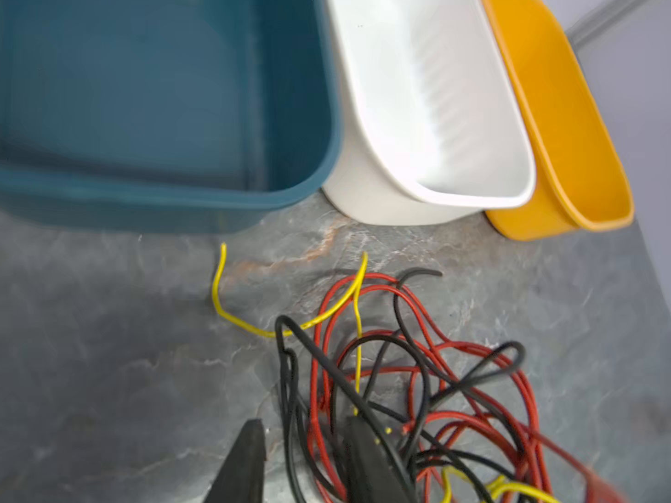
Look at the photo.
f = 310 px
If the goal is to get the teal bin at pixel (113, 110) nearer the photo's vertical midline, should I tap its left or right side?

left

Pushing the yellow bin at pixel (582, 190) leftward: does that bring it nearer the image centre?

yes

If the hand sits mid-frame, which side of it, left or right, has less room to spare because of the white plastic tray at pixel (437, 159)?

right

